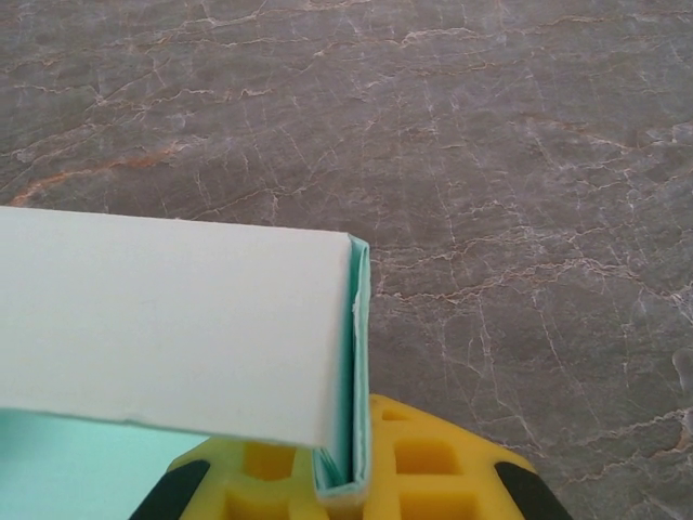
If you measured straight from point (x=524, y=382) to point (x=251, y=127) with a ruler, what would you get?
6.7 inches

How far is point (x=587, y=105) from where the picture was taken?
8.1 inches

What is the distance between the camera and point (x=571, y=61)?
8.6 inches

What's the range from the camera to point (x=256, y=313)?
2.5 inches

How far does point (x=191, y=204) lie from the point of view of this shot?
7.8 inches

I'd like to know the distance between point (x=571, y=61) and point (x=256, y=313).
9.0 inches

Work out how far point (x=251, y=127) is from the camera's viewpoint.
8.5 inches

